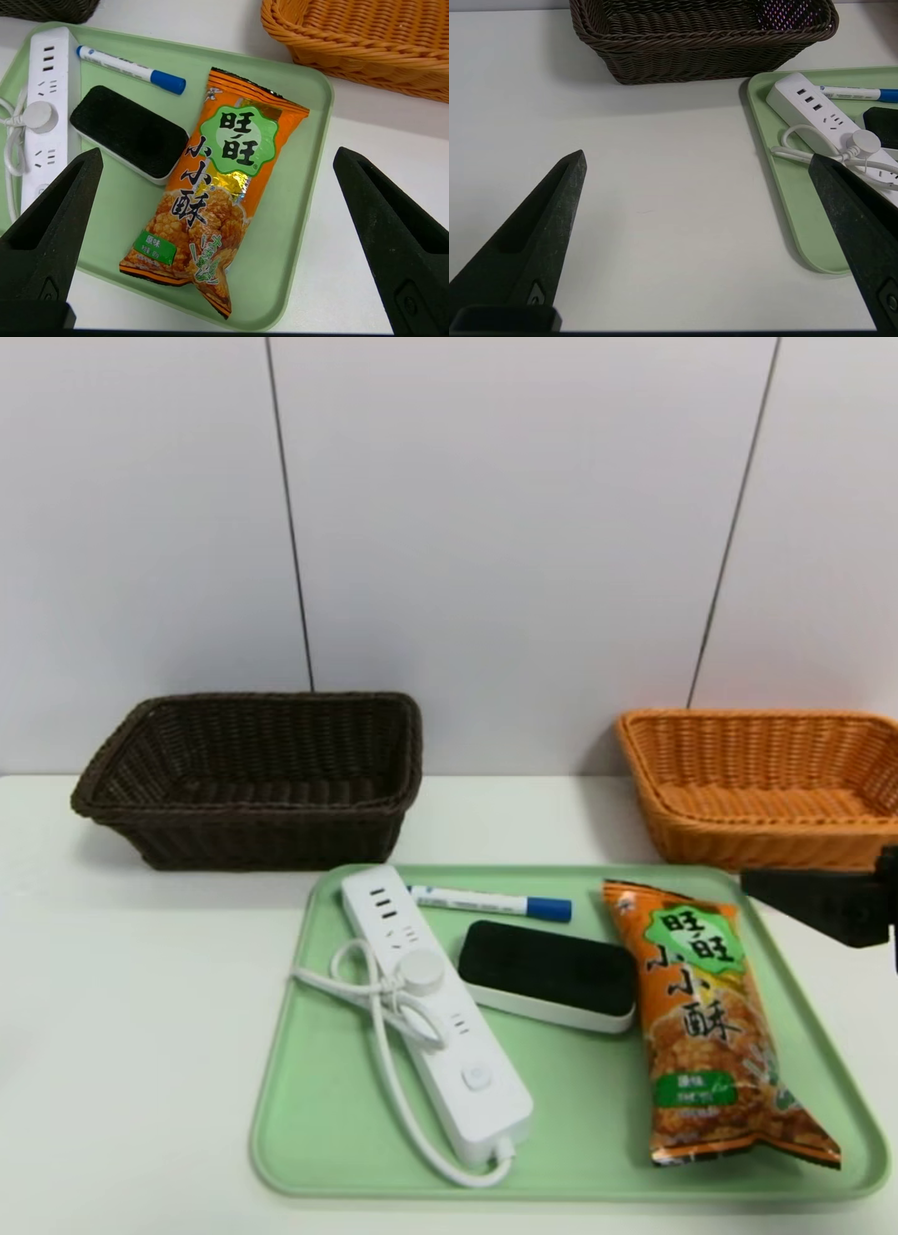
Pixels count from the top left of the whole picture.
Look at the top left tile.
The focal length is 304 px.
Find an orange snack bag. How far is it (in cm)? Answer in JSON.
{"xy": [207, 200], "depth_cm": 24.6}
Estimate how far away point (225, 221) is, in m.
0.243
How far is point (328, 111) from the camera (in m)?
0.301
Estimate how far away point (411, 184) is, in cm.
27.9
